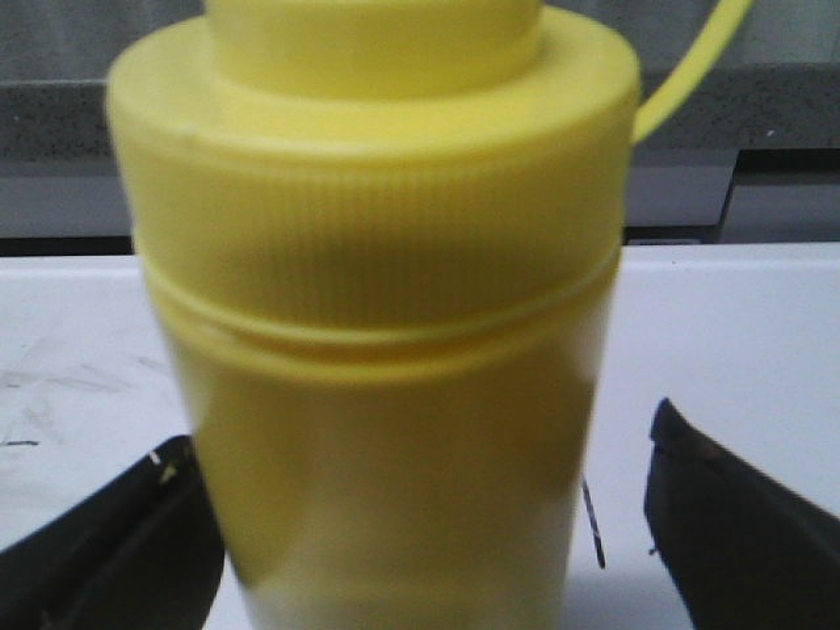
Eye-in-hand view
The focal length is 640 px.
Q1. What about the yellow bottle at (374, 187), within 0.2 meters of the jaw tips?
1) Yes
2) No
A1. 1

